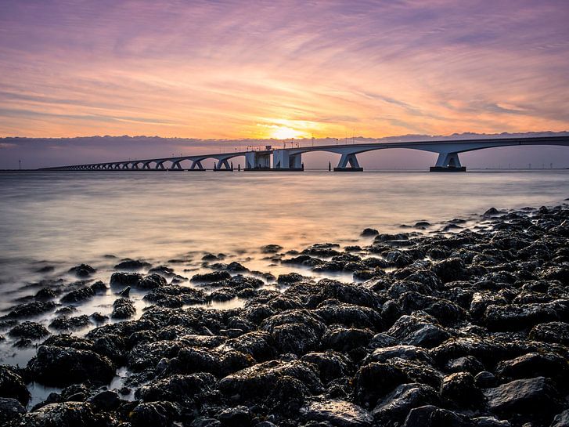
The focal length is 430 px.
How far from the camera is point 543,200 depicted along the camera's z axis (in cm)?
2516

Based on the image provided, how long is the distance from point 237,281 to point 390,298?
223 cm

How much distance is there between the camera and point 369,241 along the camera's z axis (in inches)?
427

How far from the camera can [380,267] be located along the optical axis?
7.37 metres

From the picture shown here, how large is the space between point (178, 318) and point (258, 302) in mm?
1036

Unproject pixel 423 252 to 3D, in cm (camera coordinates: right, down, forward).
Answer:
(262, 74, 828)

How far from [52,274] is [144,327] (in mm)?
3999

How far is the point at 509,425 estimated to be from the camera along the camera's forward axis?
2512 mm

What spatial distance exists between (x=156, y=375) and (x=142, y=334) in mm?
755

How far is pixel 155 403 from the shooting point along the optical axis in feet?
9.19

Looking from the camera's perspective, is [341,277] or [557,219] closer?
[341,277]

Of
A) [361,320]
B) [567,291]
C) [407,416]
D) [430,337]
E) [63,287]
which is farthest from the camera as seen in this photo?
[63,287]

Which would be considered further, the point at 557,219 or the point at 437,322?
the point at 557,219

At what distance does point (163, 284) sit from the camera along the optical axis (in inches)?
248

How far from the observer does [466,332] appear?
13.4ft

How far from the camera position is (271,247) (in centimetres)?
971

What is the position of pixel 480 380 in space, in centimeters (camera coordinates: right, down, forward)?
(138, 117, 308)

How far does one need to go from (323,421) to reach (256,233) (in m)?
9.92

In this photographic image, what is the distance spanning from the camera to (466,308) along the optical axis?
5035 mm

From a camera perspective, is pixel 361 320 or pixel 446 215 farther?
pixel 446 215

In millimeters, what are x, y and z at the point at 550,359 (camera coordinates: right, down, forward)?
(1870, 1024, 3095)

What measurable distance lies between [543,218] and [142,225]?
526 inches

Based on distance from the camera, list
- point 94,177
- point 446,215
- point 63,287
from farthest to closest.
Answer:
1. point 94,177
2. point 446,215
3. point 63,287
